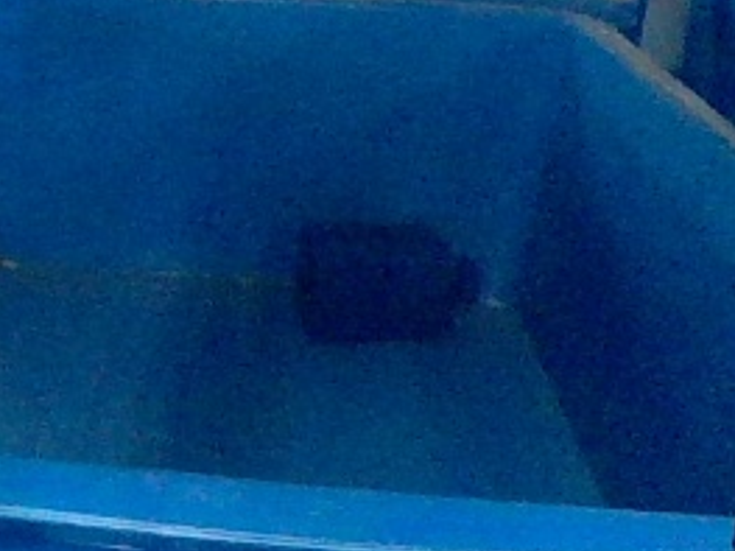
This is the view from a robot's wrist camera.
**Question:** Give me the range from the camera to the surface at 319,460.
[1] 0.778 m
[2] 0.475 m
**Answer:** 2

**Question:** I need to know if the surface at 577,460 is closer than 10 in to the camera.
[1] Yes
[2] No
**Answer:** 2

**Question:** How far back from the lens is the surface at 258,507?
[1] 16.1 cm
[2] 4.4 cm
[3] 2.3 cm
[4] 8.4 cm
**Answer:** 1

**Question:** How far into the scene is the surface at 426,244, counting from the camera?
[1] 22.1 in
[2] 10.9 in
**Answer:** 1

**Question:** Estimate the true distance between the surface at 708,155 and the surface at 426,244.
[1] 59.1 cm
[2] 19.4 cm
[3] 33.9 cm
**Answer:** 2

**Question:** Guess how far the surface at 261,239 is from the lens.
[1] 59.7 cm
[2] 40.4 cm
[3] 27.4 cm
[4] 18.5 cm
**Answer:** 1

